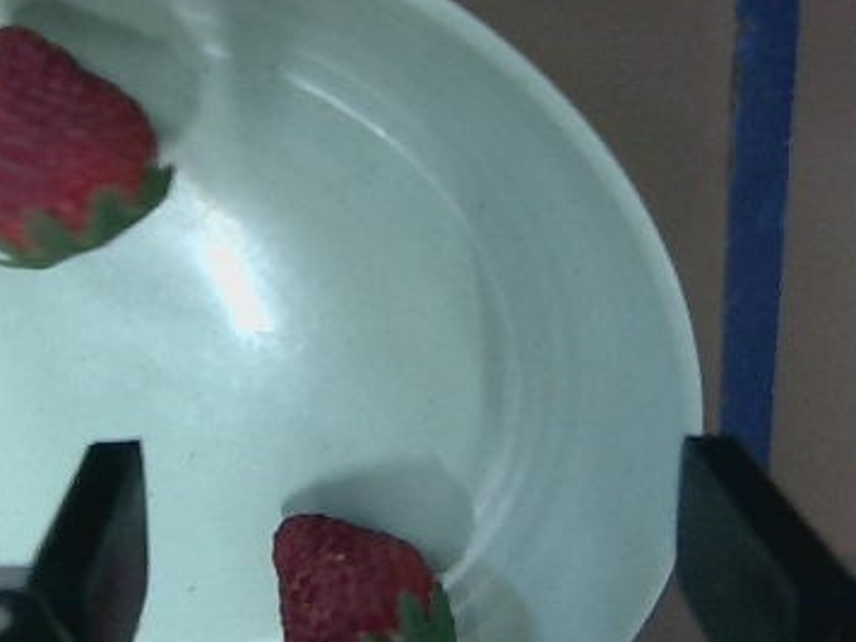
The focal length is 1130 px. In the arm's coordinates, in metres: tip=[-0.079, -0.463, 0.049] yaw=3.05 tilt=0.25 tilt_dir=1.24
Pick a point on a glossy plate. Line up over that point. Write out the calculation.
Glossy plate: at (395, 313)
Going straight down, the gripper lands at: (416, 312)
Offset right in the picture ≈ -0.004 m
Offset up in the picture ≈ 0.000 m
Picture right, in the arm's axes = (cos(yaw), sin(yaw)) = (cos(3.05), sin(3.05)) = (-0.996, 0.091)
Picture up, in the arm's axes = (-sin(yaw), cos(yaw)) = (-0.091, -0.996)
Move = offset right * picture right + offset up * picture up = -0.004 * (-0.996, 0.091) + 0.000 * (-0.091, -0.996) = (0.004, 0.000) m
Target = tip + move = (-0.079, -0.463) + (0.004, 0.000) = (-0.075, -0.463) m
Distance to move = sqrt(0.004^2 + 0.000^2) = 0.004 m
Lined up before moving (within 0.02 m)? 0.004 < 0.02, so yes
